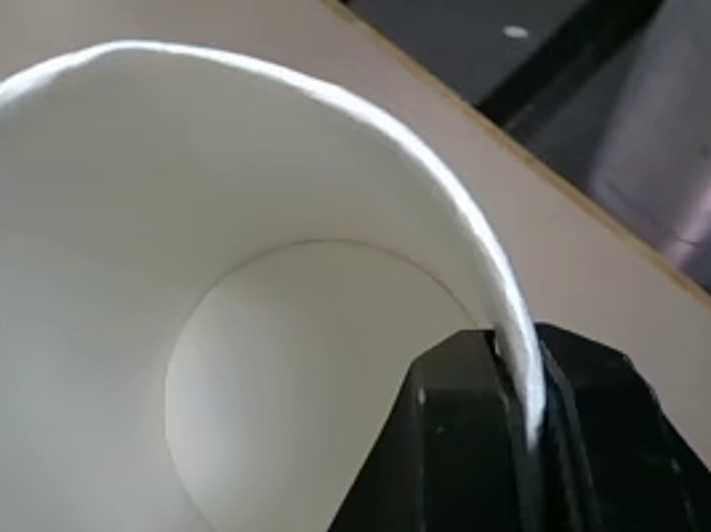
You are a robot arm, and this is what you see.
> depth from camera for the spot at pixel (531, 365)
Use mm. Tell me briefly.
Maybe 78 mm.
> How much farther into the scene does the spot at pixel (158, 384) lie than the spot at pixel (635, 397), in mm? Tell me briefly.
Approximately 74 mm.
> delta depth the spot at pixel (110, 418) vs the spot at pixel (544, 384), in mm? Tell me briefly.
By about 64 mm.
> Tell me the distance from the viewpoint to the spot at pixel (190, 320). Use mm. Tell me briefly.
149 mm from the camera.
